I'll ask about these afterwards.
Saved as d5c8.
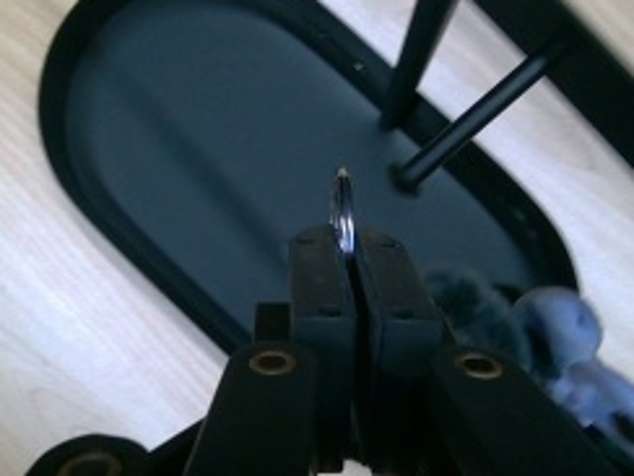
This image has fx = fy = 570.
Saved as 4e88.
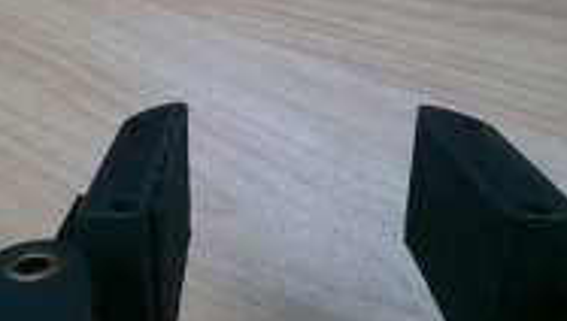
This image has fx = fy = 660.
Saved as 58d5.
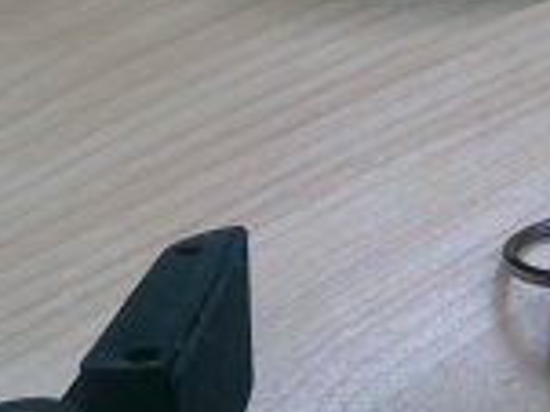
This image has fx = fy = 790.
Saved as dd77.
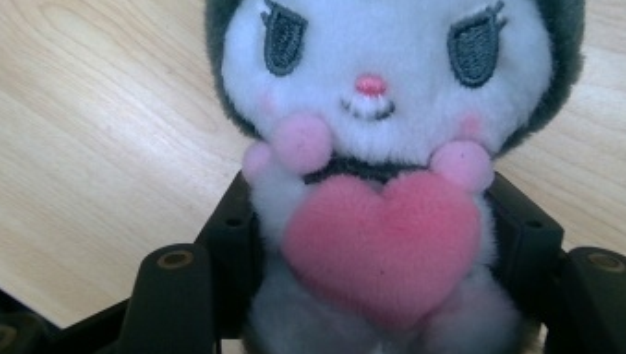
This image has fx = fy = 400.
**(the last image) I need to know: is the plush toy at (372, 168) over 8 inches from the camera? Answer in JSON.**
{"value": false}

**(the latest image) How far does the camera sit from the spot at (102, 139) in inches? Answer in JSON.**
{"value_in": 8.0}

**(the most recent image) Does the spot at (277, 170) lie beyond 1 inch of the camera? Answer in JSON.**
{"value": true}

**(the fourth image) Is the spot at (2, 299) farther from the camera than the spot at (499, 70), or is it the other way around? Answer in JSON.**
{"value": "spot at (2, 299)"}

